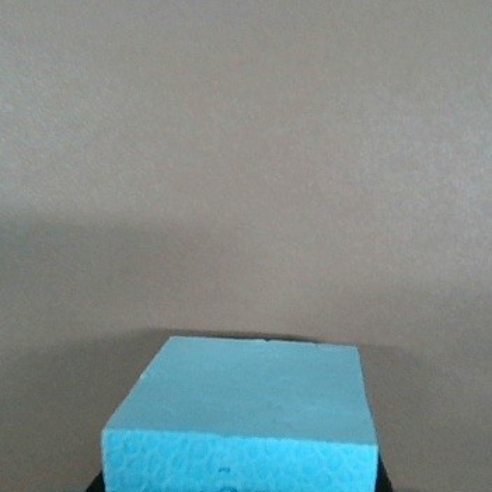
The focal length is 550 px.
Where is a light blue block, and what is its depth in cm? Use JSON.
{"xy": [241, 442], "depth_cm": 11.2}
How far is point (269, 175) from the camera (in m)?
0.19
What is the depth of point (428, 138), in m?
0.19
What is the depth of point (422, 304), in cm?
19.3
